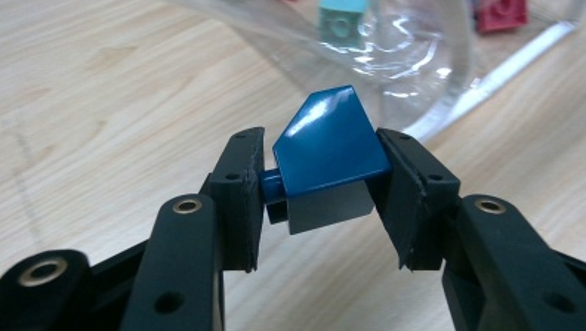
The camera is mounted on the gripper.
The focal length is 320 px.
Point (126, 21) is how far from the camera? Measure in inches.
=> roughly 10.8 inches
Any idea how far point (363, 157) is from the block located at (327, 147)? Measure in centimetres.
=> roughly 1.1 centimetres
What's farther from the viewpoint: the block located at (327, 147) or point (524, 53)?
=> point (524, 53)
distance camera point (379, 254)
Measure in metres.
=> roughly 0.150 metres
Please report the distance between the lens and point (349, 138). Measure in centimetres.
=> roughly 10.1 centimetres
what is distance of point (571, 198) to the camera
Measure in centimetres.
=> roughly 15.9 centimetres
